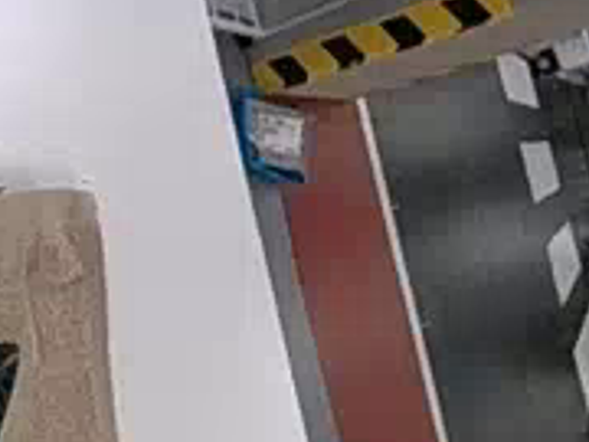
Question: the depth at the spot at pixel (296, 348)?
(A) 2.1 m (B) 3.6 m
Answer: A

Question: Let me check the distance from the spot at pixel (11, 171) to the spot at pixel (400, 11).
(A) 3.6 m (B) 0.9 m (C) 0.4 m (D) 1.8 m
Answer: D

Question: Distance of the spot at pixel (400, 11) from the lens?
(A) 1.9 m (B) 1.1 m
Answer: A

